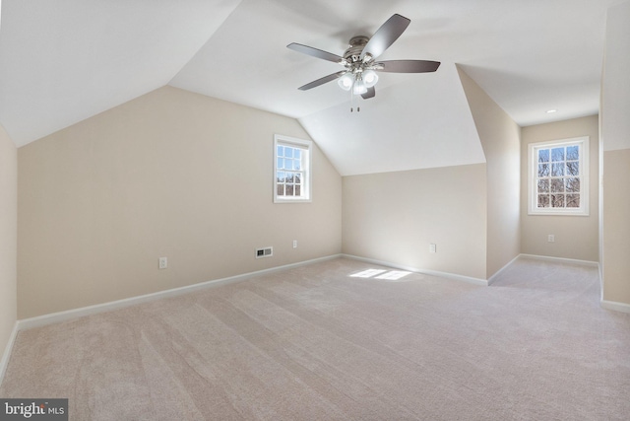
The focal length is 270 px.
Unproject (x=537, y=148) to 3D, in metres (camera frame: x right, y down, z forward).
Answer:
(4.33, -1.20, 5.27)

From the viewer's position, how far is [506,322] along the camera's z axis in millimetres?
2564

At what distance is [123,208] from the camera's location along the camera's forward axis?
297 cm

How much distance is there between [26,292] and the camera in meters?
2.46

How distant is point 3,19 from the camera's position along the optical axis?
94 cm

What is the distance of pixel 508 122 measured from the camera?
4582 mm

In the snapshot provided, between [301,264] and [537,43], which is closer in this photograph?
[537,43]

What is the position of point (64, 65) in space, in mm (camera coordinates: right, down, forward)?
(-1403, -810, 1521)

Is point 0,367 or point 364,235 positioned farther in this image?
point 364,235

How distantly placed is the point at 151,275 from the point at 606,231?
16.4ft

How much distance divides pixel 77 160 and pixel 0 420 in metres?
2.19

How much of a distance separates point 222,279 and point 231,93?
2.49 meters

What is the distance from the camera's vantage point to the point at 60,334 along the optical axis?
92.5 inches

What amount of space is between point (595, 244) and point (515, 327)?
3788 mm

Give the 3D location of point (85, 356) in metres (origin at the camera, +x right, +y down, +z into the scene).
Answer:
(-1.71, 1.09, 2.03)

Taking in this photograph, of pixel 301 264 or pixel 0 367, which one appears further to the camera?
pixel 301 264

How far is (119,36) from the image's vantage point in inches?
62.1

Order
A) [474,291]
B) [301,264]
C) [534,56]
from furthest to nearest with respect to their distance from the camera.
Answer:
[301,264]
[474,291]
[534,56]

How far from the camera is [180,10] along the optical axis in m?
1.67

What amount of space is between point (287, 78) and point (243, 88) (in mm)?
633

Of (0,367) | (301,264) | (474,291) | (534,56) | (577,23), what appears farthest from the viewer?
(301,264)

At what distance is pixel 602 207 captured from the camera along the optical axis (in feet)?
9.70

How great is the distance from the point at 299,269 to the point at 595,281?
167 inches
